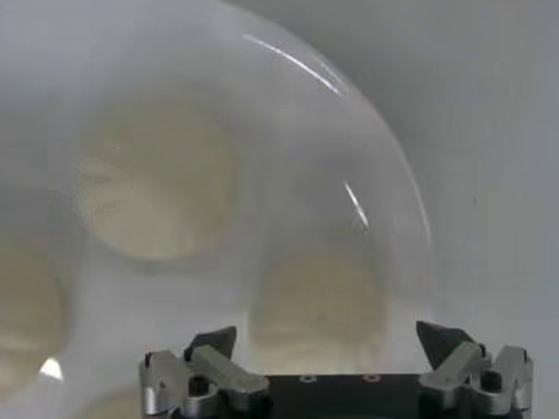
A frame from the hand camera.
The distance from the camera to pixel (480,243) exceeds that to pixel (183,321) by five centimetres.
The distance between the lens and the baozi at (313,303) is twenty-six centimetres.
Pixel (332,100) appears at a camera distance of twenty-four centimetres.
